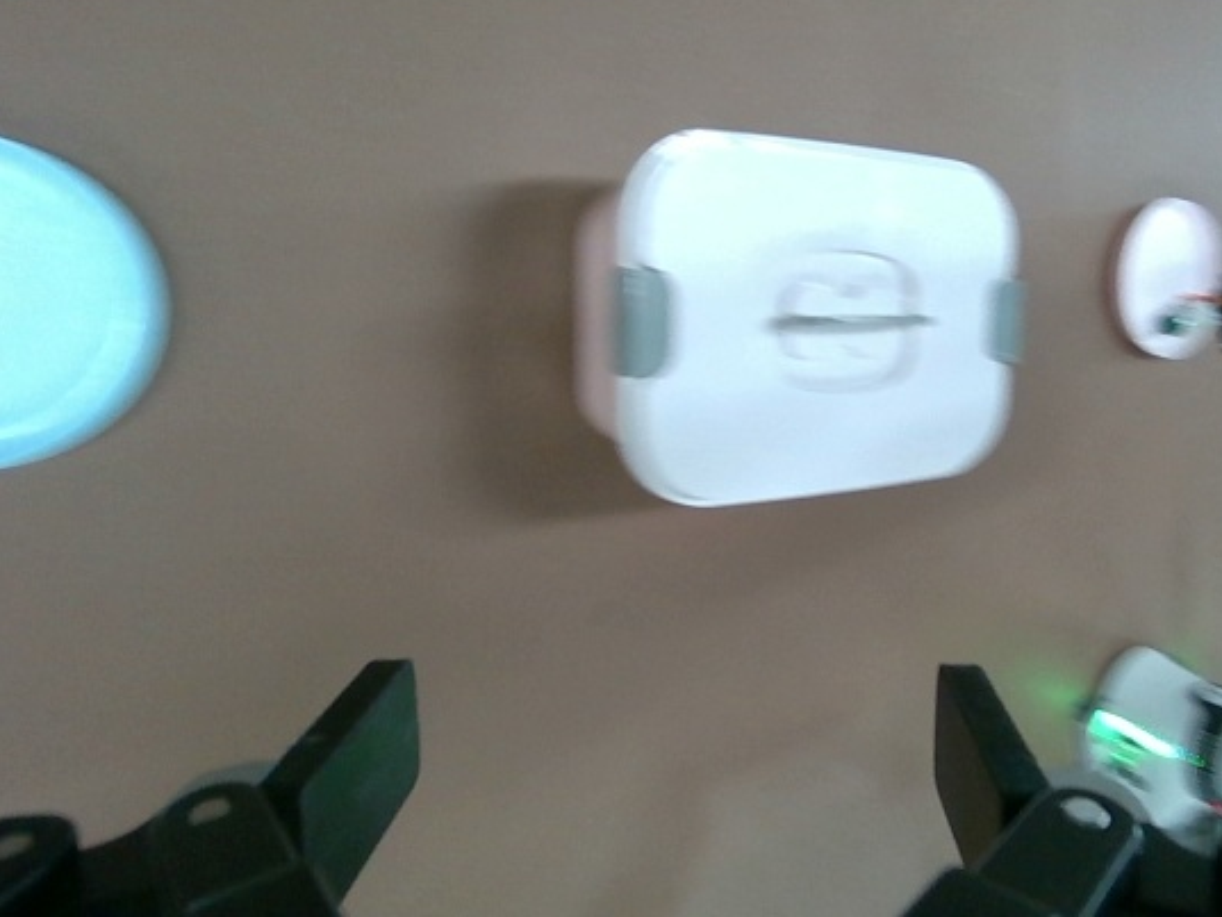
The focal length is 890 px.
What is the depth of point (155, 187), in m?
0.526
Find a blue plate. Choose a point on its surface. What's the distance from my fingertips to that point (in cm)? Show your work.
Where the fingertips would meet: pixel (675, 714), depth ≈ 16.4 cm
Blue plate: pixel (78, 269), depth ≈ 50.7 cm
Forward = object depth - fingertip depth = 50.7 - 16.4 = 34.3 cm
Right of the fingertips ≈ -36.8 cm
Down from the fingertips ≈ -12.7 cm
Total distance = sqrt(forward^2 + right^2 + down^2) = sqrt(34.3^2 + (-36.8)^2 + (-12.7)^2) = 51.9 cm
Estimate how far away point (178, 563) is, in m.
0.551
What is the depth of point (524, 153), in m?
0.638
